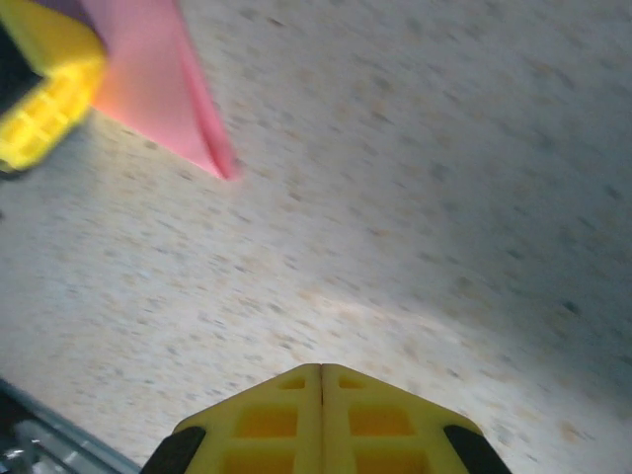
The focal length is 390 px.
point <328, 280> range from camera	13.1 centimetres.
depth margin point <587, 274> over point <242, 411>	2.1 centimetres.
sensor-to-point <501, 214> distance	9.8 centimetres.
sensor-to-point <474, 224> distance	10.2 centimetres.
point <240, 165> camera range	14.1 centimetres.
